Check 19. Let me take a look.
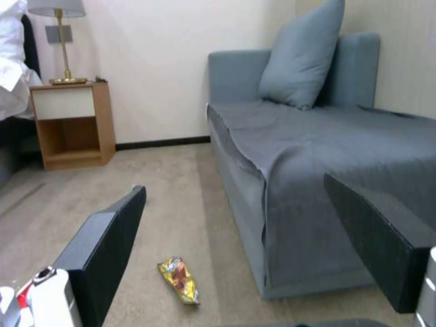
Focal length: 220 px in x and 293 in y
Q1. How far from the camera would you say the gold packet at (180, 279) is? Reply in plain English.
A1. That's 0.67 meters.

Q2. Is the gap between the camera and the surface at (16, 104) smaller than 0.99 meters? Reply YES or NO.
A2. NO.

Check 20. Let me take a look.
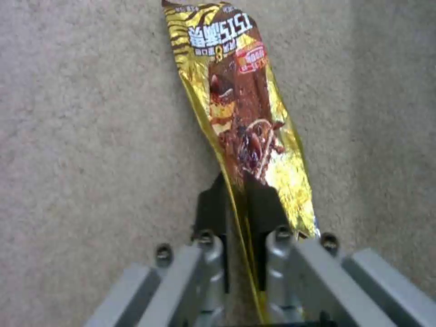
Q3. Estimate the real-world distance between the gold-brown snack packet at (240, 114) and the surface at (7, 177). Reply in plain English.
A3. Around 0.13 meters, point to point.

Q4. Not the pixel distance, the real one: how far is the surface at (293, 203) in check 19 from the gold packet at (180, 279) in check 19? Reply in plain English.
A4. Approximately 0.39 meters.

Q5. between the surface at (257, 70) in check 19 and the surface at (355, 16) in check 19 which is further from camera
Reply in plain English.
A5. My answer is the surface at (257, 70) in check 19.

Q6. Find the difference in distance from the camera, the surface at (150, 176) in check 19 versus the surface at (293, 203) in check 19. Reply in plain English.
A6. 0.94 meters, approximately.

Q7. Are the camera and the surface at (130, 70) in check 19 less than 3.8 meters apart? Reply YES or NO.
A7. YES.

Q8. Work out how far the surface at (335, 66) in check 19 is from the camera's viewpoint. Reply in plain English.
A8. Roughly 1.19 meters.

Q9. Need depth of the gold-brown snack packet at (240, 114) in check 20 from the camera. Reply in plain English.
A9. It's roughly 0.14 meters from the lens.

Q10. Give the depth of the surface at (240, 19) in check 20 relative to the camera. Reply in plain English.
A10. Maybe 0.16 meters.

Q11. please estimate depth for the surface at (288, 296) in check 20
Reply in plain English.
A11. Its depth is about 0.09 meters.

